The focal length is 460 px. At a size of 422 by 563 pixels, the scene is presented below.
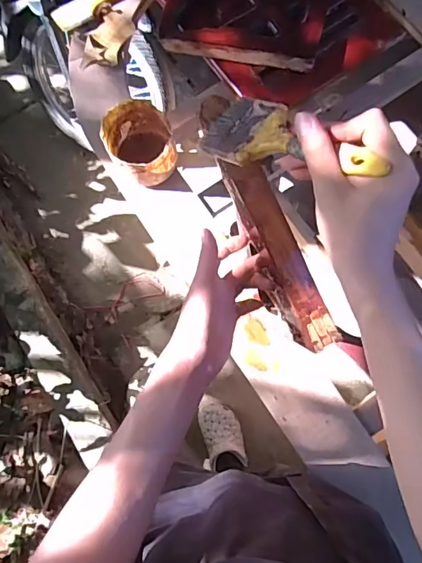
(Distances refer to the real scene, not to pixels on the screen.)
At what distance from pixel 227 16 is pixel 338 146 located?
687 mm

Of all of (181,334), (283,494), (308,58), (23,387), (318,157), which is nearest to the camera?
(318,157)

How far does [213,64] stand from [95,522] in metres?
0.804

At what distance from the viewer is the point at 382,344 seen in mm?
366

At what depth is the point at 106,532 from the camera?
39.2cm

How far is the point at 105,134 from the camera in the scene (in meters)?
0.773

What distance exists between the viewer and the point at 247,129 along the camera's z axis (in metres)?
0.433

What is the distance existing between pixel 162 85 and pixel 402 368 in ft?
3.955

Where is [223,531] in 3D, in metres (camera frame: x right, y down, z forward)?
(0.013, 0.260, 0.481)

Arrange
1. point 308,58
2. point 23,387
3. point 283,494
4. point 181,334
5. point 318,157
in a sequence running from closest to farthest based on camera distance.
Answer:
point 318,157 < point 181,334 < point 283,494 < point 308,58 < point 23,387

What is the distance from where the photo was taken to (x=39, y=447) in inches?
54.73

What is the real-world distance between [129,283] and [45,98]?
0.698m

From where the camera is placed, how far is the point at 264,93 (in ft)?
2.909

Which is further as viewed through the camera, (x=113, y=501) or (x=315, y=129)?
(x=113, y=501)

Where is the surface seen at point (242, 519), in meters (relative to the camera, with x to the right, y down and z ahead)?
(0.034, 0.257, 0.500)

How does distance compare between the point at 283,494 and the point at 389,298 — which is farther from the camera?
the point at 283,494

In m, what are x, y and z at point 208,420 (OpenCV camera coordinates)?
(-0.007, 0.435, 1.442)

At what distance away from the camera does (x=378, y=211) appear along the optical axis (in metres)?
0.346

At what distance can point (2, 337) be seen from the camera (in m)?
1.493

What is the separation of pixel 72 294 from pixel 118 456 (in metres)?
1.252

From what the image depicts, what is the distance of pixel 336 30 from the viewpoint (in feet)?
2.829

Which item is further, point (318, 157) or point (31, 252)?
point (31, 252)

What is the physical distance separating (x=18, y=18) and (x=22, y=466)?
4.420 feet
